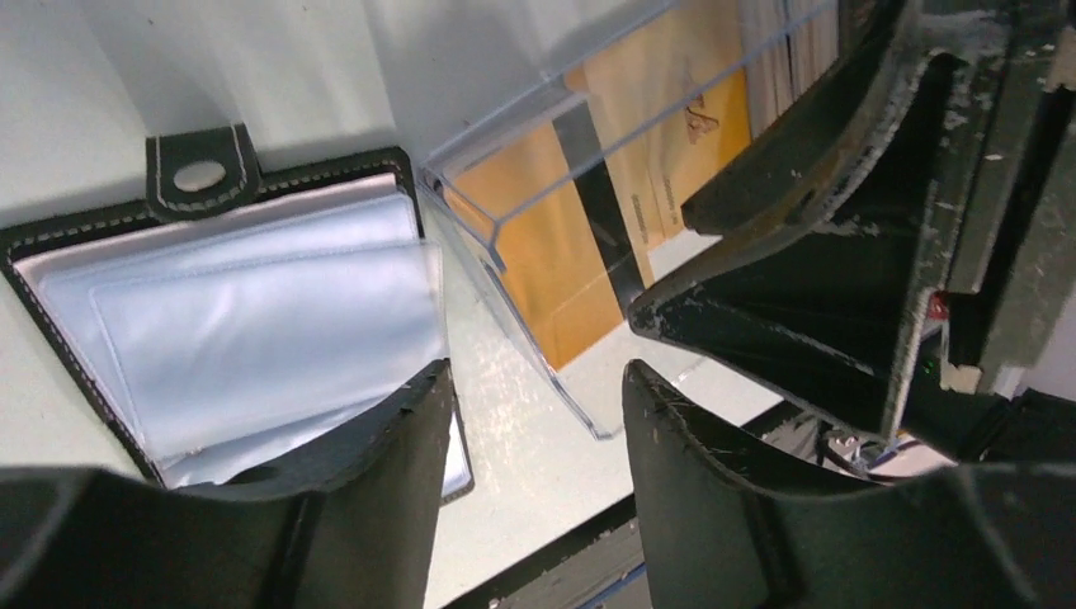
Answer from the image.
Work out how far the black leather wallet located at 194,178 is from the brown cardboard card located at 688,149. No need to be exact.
17 centimeters
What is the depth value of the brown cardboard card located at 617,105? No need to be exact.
20 centimeters
